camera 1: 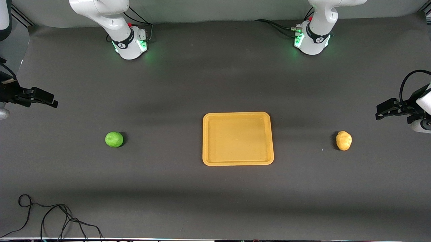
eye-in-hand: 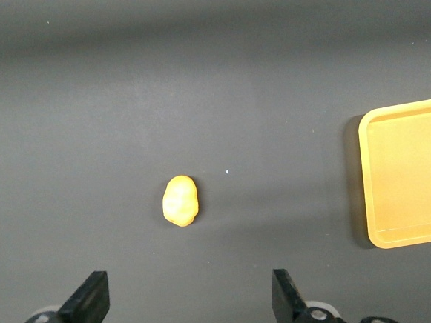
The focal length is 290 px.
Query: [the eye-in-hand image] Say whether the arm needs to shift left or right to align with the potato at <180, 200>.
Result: Left.
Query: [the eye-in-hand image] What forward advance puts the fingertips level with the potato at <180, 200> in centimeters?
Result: 34.8 cm.
